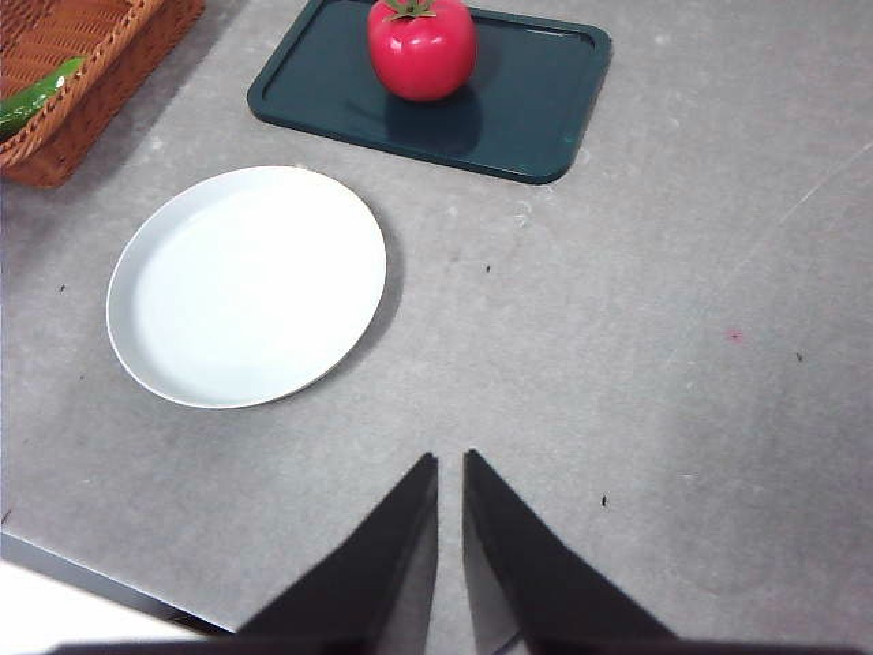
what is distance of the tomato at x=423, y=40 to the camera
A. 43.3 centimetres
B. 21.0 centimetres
A. 43.3 centimetres
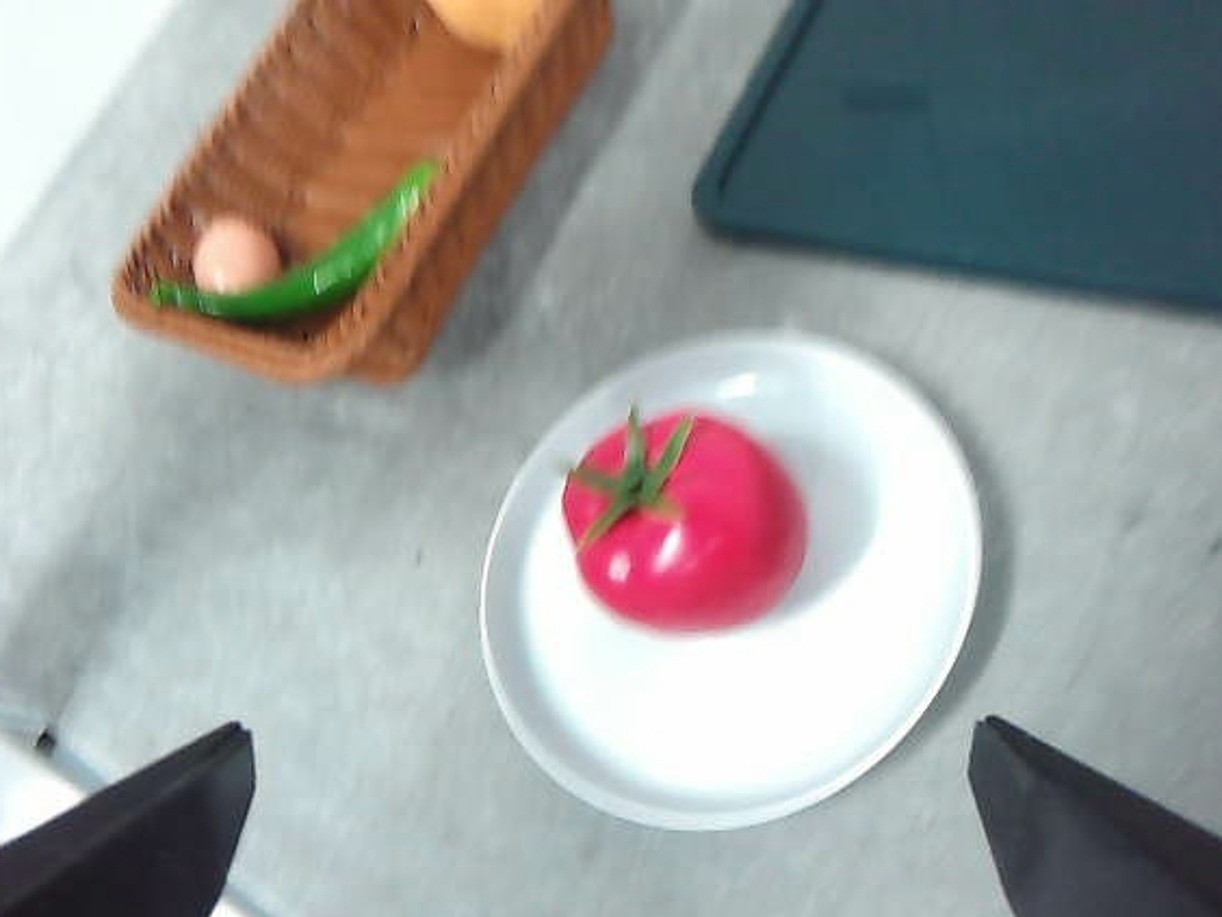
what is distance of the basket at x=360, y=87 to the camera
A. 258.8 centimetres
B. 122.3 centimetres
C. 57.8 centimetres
C. 57.8 centimetres
